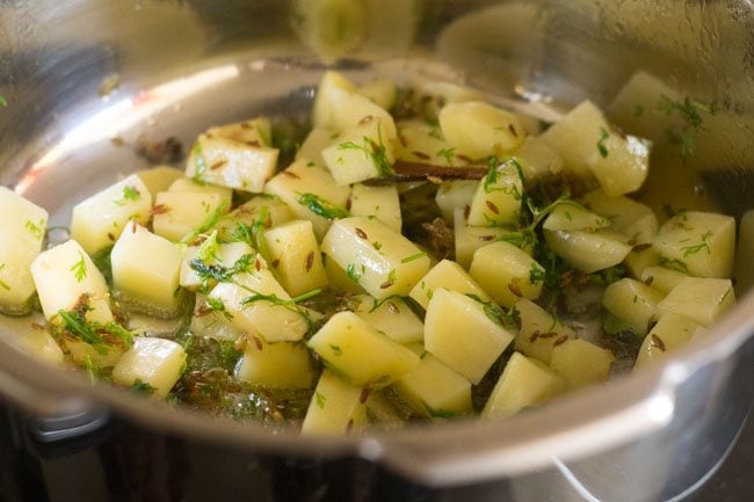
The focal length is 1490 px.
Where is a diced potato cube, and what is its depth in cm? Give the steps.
Pixel: (376, 256)
Edge pixels: (328, 231), (419, 279)
Size in pixels = √((419 - 328)² + (279 - 231)²) = 103 px
True size ≈ 2.7 cm
Distance from the camera = focal length × true size / size in pixels = 1490 × 2.7 / 103 = 39.1 cm
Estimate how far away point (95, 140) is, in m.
0.459
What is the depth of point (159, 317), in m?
0.403
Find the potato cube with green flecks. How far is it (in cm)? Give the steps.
Pixel: (361, 351)
Edge pixels: (316, 333), (408, 371)
Size in pixels = √((408 - 316)² + (371 - 333)²) = 100 px
True size ≈ 2.5 cm
Distance from the camera = focal length × true size / size in pixels = 1490 × 2.5 / 100 = 37.2 cm
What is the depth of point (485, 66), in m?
0.479
